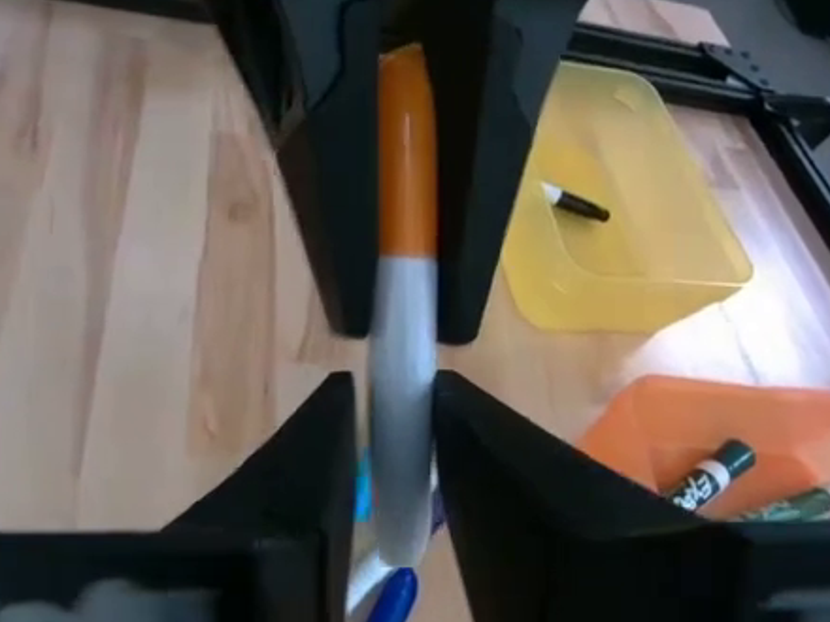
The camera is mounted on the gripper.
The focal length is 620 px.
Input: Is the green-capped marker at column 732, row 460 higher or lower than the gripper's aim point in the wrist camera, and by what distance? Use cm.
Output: down: 14.3
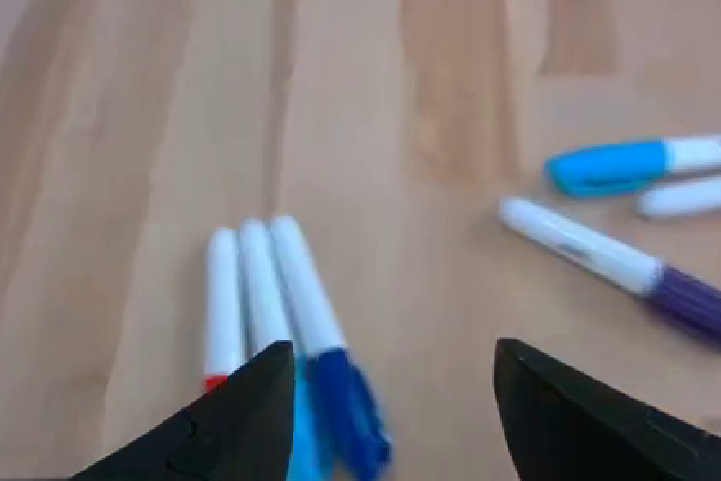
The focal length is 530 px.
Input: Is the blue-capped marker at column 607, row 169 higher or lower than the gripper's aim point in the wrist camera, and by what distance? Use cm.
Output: up: 2.8
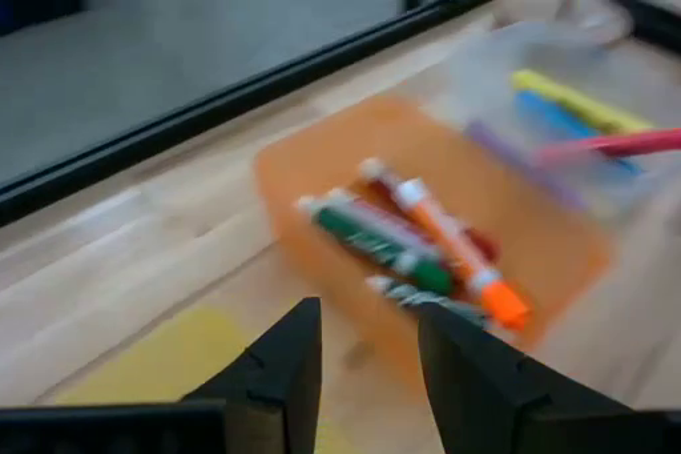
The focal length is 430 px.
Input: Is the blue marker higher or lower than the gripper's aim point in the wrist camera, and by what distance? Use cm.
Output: up: 4.0
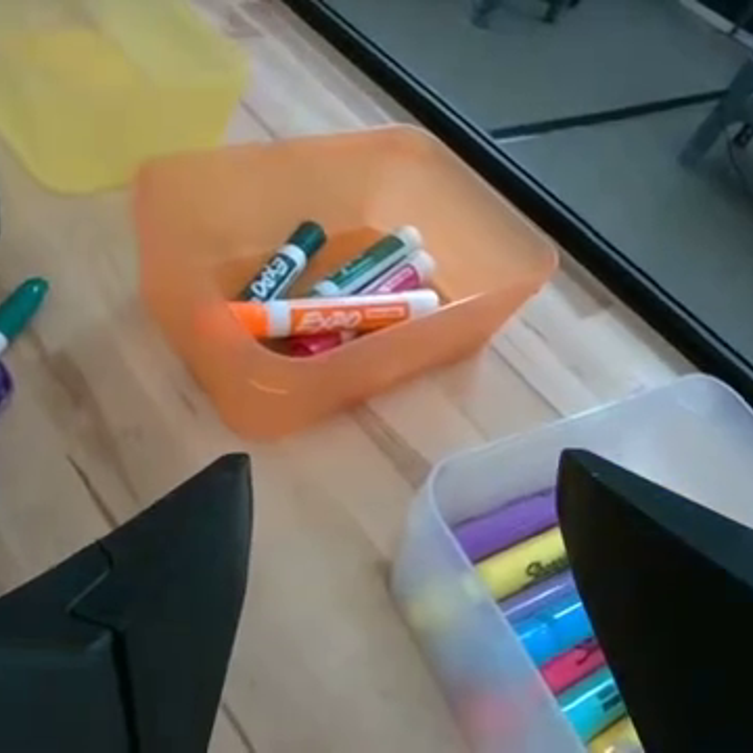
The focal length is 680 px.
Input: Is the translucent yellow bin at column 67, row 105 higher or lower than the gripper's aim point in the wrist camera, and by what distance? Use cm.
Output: up: 6.2
